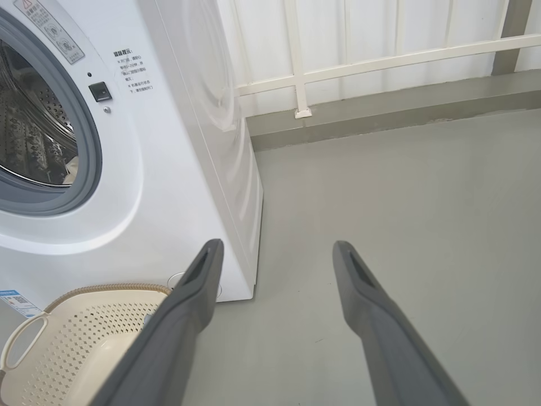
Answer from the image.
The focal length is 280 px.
**Question:** I want to know how far the white railing at [390, 62] is from the camera. (Unit: cm)
**Answer:** 102.0 cm

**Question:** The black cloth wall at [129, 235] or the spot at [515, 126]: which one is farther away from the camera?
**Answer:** I can't find the black cloth wall in this picture.

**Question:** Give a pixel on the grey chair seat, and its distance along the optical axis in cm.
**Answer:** There isn't a grey chair seat in this view.

**Question:** Measure how far the spot at [480, 69] and the spot at [475, 31] are from each other. (Unit: cm)
**Answer:** 19.7 cm

